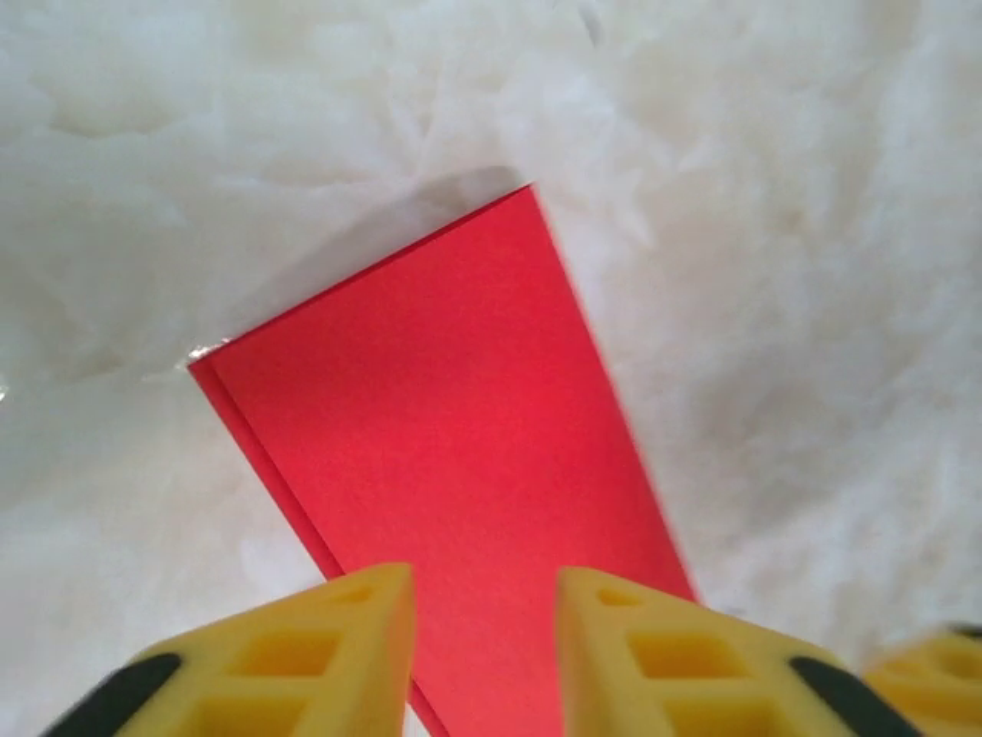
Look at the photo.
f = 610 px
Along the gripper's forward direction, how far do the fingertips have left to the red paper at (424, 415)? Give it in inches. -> Estimated 2.3 in.
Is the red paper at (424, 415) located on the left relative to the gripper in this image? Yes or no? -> yes
